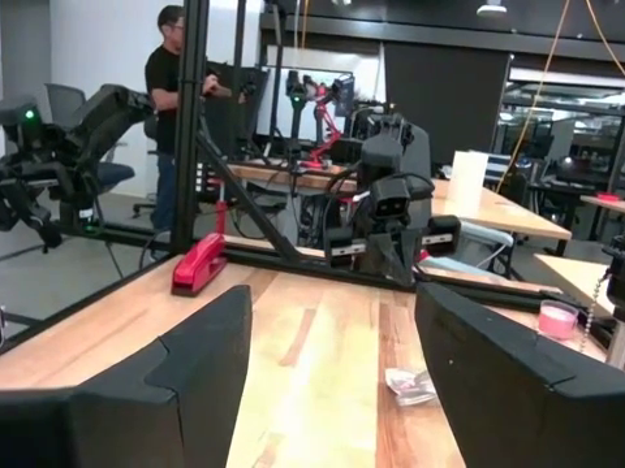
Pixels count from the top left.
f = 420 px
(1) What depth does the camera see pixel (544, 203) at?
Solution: About 365.7 cm.
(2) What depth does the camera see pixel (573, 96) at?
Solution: About 363.2 cm.
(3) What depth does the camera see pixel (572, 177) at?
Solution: About 374.3 cm.
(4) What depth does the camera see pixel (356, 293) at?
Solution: About 73.3 cm.
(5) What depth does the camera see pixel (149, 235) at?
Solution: About 85.5 cm.
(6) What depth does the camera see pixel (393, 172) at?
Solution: About 59.8 cm.
